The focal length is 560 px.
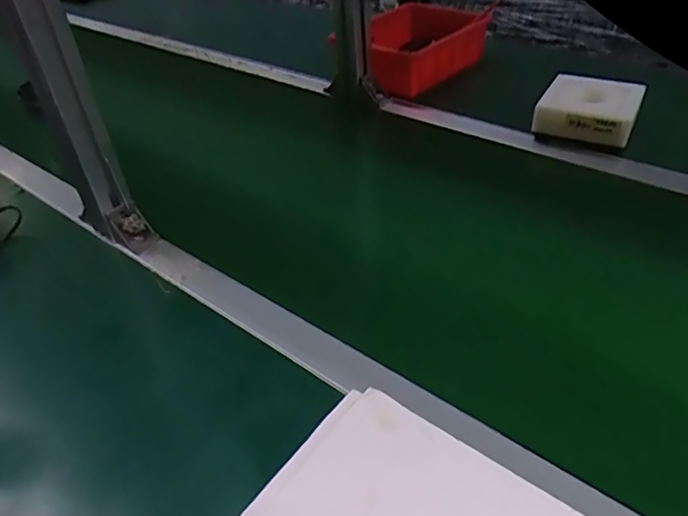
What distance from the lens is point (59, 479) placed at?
0.410 meters

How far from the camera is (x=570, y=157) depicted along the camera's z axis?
0.761 metres

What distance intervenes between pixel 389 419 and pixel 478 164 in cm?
59.2

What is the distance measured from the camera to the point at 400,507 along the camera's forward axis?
14.89 inches

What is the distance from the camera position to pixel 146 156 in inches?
27.82

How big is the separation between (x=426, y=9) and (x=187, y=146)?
1.725 ft

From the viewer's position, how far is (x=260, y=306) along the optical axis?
0.553 m

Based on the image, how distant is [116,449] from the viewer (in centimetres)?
42.7

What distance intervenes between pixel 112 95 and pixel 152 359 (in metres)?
0.280

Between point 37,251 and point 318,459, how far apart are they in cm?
42.4

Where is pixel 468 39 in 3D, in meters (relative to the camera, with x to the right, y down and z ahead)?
(0.205, -0.359, 0.924)

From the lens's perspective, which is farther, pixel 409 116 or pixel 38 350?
pixel 409 116

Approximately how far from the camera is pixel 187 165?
80.4 cm

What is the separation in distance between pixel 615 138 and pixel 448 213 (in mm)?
297

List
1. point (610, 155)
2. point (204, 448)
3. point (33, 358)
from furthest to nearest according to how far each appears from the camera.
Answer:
point (610, 155) > point (33, 358) > point (204, 448)

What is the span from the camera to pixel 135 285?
0.569m

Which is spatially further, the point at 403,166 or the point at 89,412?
the point at 403,166

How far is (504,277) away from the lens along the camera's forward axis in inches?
37.57

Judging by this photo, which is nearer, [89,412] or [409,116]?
[89,412]

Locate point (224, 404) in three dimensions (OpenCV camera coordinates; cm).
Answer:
(-9.5, 11.7, 44.9)

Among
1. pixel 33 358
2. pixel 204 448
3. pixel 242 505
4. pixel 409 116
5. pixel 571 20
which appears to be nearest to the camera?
pixel 242 505

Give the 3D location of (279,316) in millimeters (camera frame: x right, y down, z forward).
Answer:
(-63, 56, 544)

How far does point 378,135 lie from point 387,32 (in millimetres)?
242
